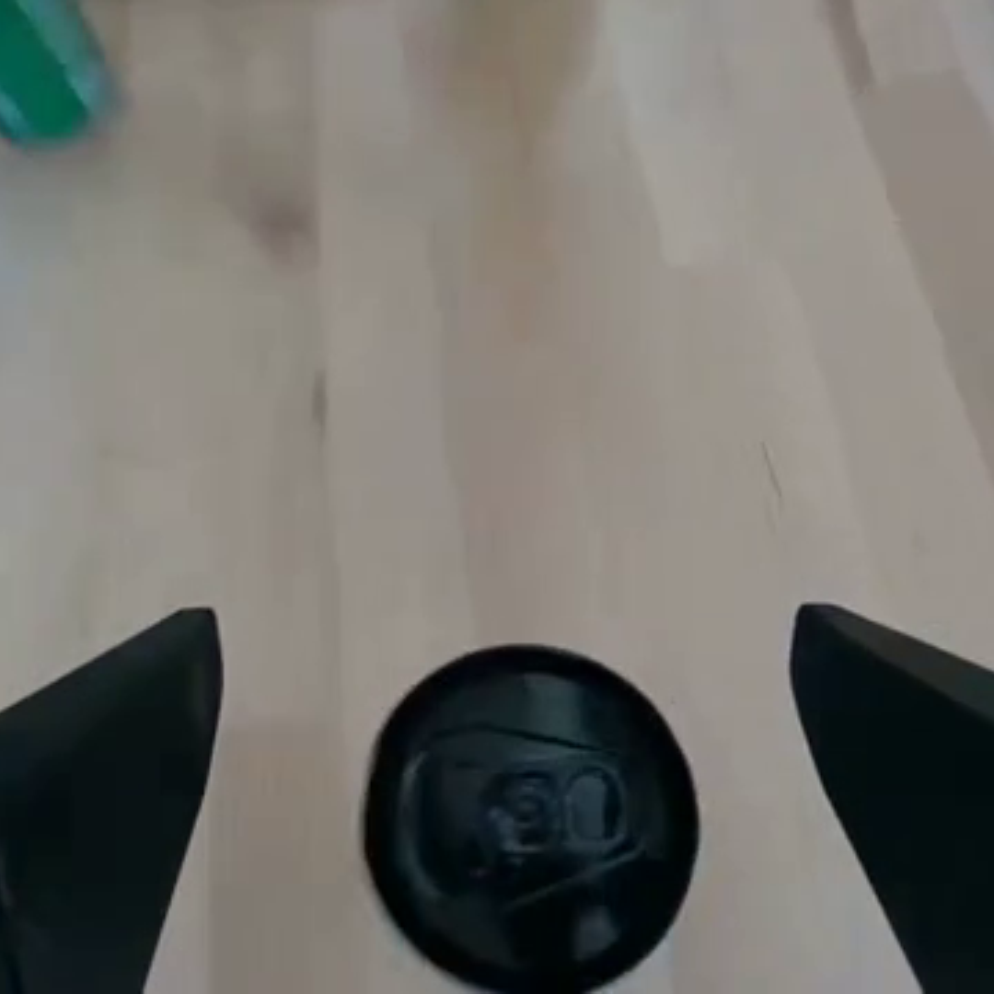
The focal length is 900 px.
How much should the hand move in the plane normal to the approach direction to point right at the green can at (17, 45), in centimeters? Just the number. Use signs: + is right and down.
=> -18.4, -10.4
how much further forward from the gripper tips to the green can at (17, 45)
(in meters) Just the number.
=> 0.330
